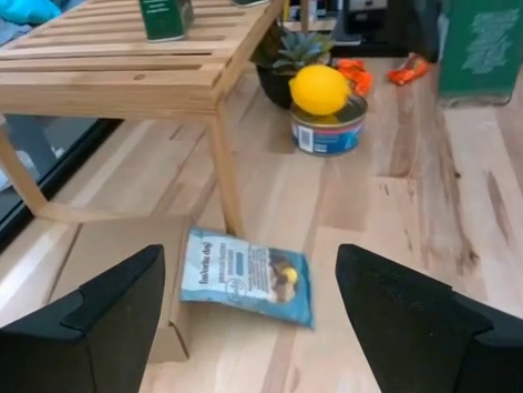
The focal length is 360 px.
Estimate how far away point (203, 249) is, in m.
0.284
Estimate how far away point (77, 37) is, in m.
0.341
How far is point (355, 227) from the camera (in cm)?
34.1
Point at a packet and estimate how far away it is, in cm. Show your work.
Location: (249, 275)
Opposite edges: (184, 262), (310, 289)
Apparent size = √((310 − 184)² + (289 − 262)²) = 129 px
Physical size ≈ 10.2 cm
Depth = focal length × physical size ÷ apparent size = 360 × 10.2 ÷ 129 = 28.5 cm
